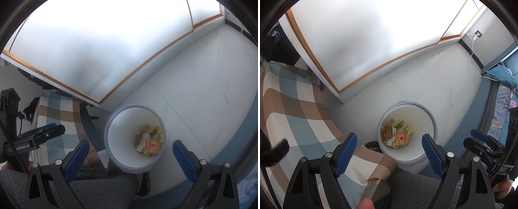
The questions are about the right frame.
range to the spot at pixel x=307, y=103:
0.193 m
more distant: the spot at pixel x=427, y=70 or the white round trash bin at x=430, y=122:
the spot at pixel x=427, y=70
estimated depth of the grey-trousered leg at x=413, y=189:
0.142 m
